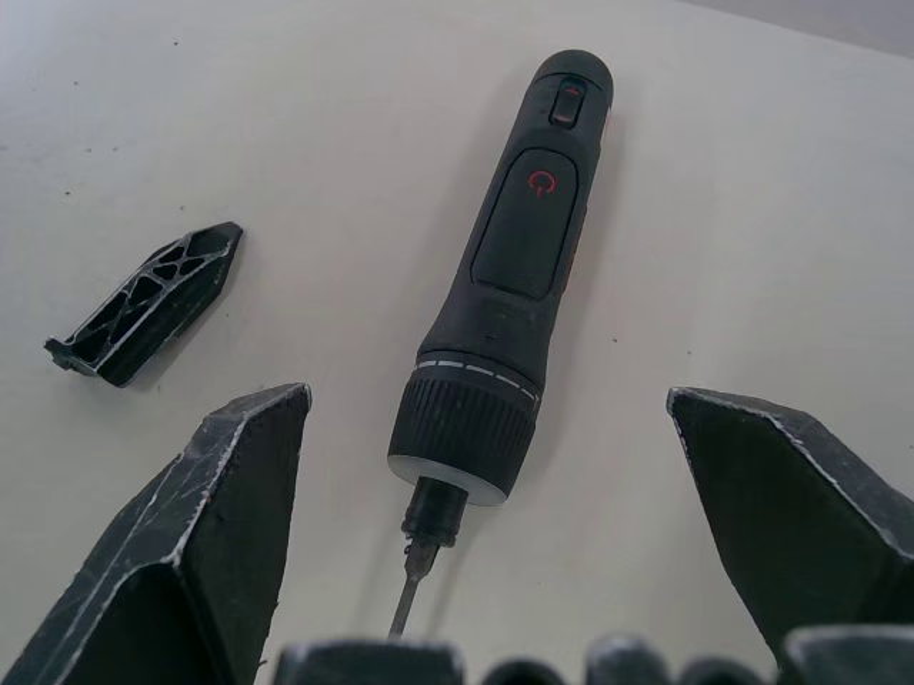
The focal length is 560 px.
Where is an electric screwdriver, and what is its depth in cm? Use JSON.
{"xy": [514, 300], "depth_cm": 15.5}
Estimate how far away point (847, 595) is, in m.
0.06
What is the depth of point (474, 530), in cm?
14.9
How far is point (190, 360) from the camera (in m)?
0.18
